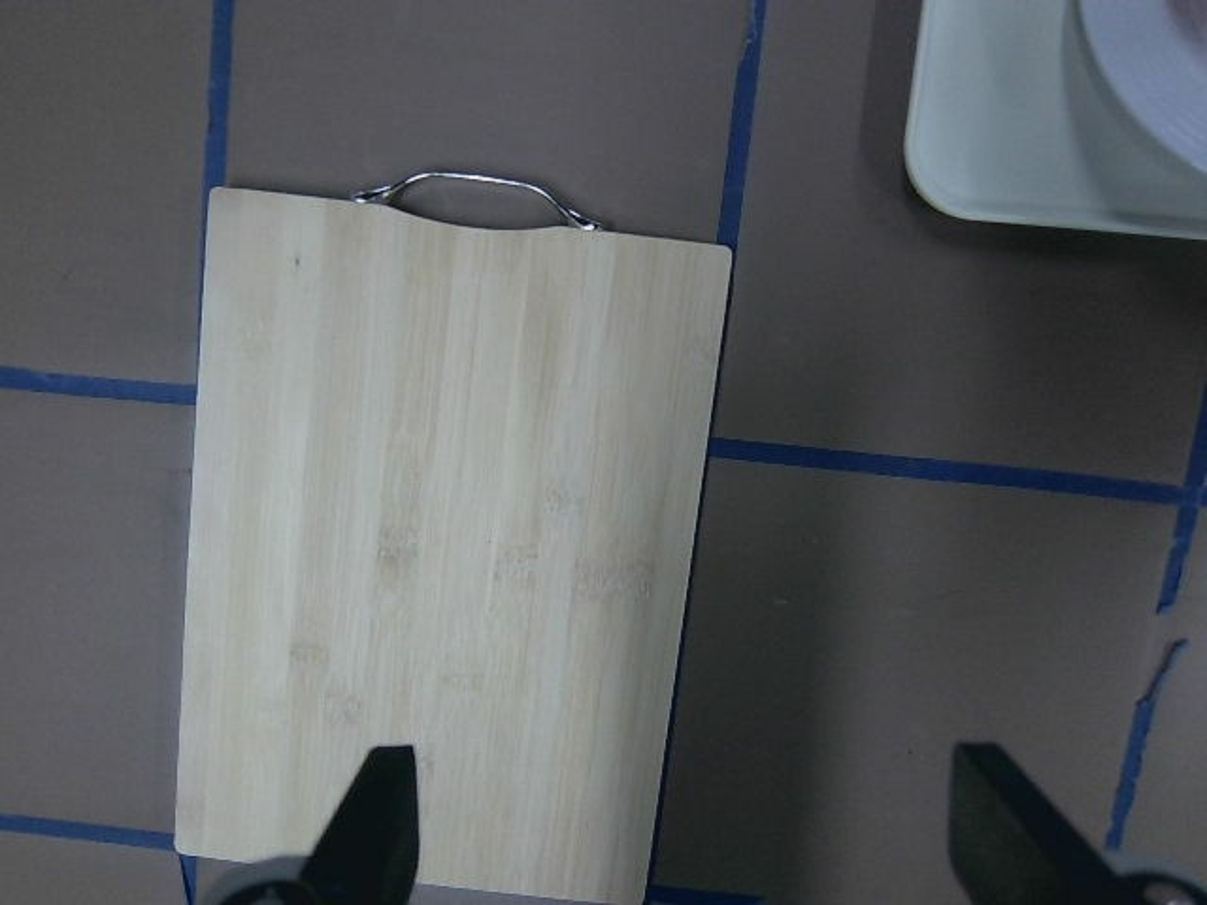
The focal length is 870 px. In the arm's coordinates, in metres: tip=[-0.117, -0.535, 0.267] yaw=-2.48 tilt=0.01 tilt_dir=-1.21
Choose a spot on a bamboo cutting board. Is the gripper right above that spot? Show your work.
Bamboo cutting board: pixel (455, 415)
Spot straight below the gripper: (636, 520)
Error right in the image: about -0.084 m
Error up in the image: about 0.053 m
Image right, in the arm's axes = (cos(yaw), sin(yaw)) = (cos(-2.48), sin(-2.48)) = (-0.789, -0.614)
Image up, in the arm's axes = (-sin(yaw), cos(yaw)) = (0.614, -0.789)
Move = error right * image right + error up * image up = -0.084 * (-0.789, -0.614) + 0.053 * (0.614, -0.789) = (0.099, 0.010) m
Goal = tip + move = (-0.117, -0.535) + (0.099, 0.010) = (-0.018, -0.525) m
Length of the move = sqrt(0.099^2 + 0.010^2) = 0.100 m
Lined up (within 0.02 m)? 0.100 >= 0.02, so no
